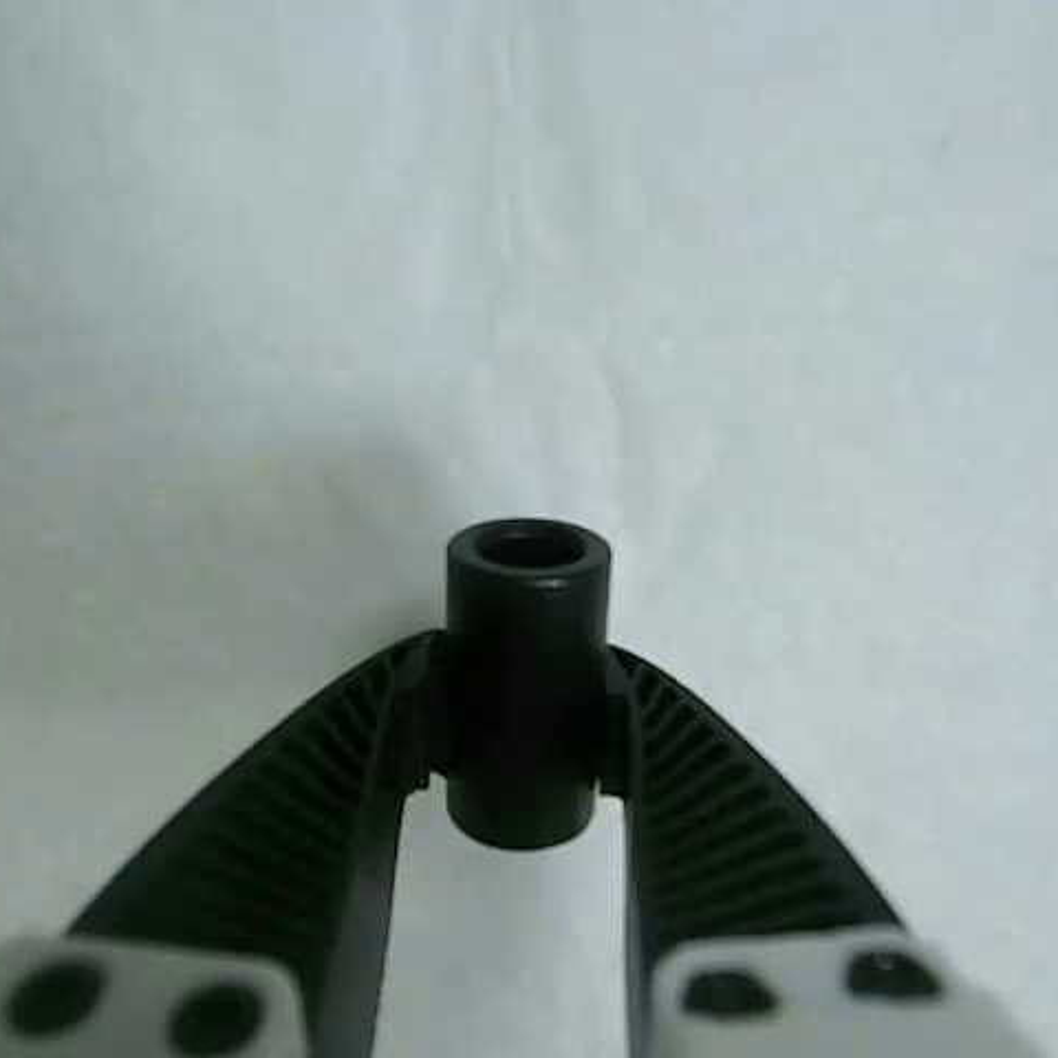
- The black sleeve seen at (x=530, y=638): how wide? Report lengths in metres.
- 0.024 metres.
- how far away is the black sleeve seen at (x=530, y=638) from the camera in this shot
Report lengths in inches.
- 4.8 inches.
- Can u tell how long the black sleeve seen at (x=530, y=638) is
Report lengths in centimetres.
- 4.4 centimetres.
